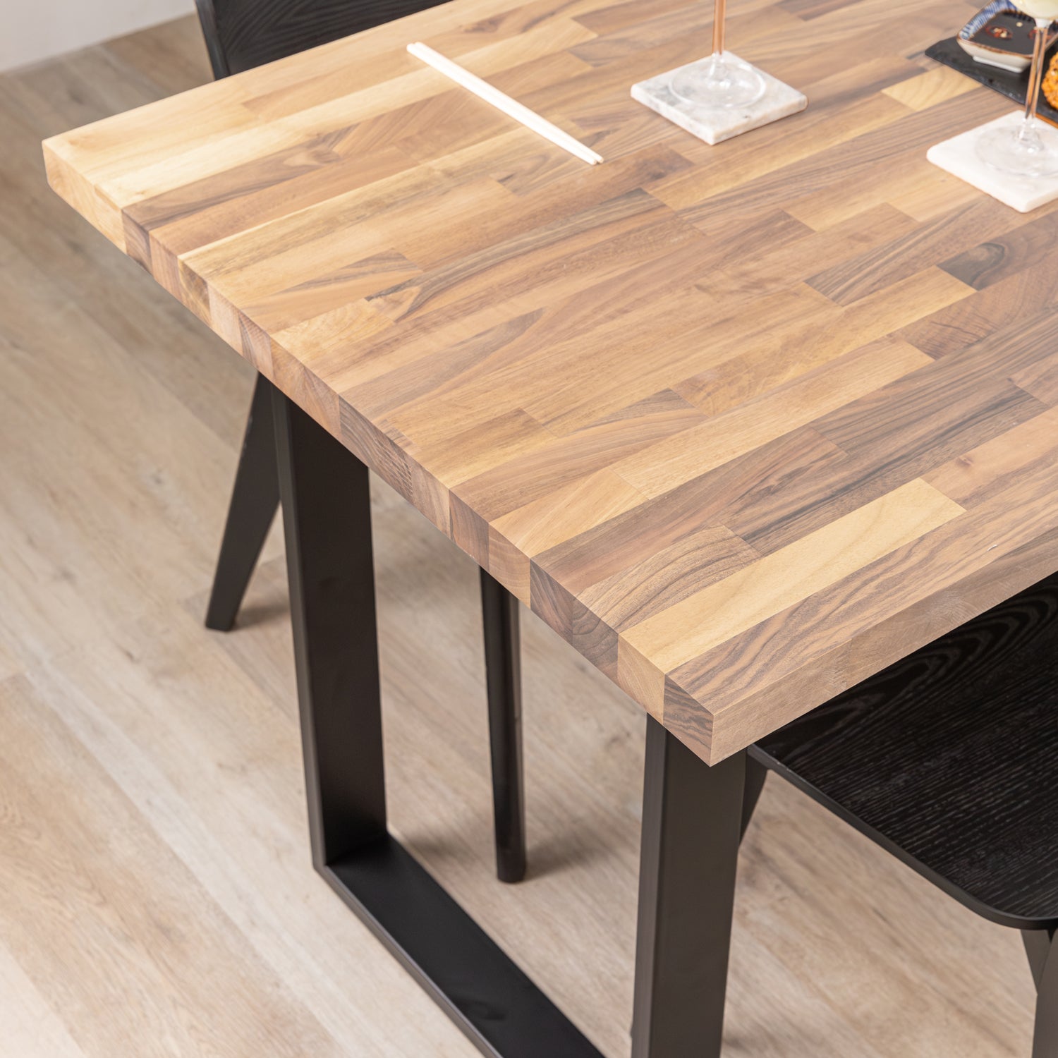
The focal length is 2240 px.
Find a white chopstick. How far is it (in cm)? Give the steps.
Location: (503, 103)
Endpoints: (408, 46), (600, 160)
Span in the image = sqrt((600 - 408)**2 + (160 - 46)**2) = 223 px
Actual span ~ 17.9 cm
Distance = focal length * actual span / span in the image = 2240 * 17.9 / 223 = 179.8 cm
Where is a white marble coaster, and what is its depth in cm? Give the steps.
Location: (719, 116)
Endpoints: (632, 96), (807, 105)
Span in the image = sqrt((807 - 632)**2 + (105 - 96)**2) = 175 px
Actual span ~ 13.9 cm
Distance = focal length * actual span / span in the image = 2240 * 13.9 / 175 = 177.9 cm
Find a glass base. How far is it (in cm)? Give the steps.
Location: (719, 84)
Endpoints: (672, 82), (765, 86)
Span in the image = sqrt((765 - 672)**2 + (86 - 82)**2) = 93 px
Actual span ~ 7.5 cm
Distance = focal length * actual span / span in the image = 2240 * 7.5 / 93 = 180.6 cm
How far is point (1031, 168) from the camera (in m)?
1.71
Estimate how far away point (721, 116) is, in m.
1.76
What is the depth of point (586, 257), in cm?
163.0
